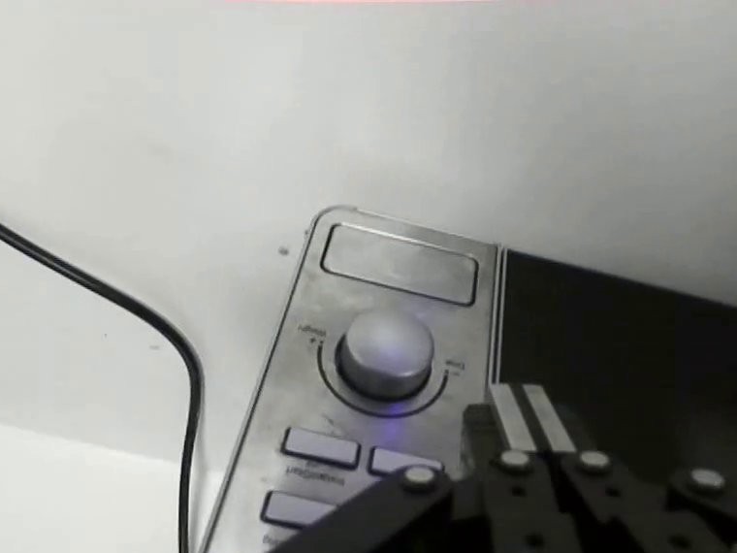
the round silver knob how wide
Just about 3.2 cm.

Give the depth of the control panel relative to the camera.
The camera is 20.9 cm from the control panel.

I'd like the distance from the camera to the round silver knob.
21.7 cm, roughly.

From end to end, how long is the wide rectangular button?
I'd put the wide rectangular button at 5.9 cm.

Depth of the black door from the viewer?
The camera is 24.9 cm from the black door.

How much distance separates the camera from the wide rectangular button?
Somewhere near 25.5 cm.

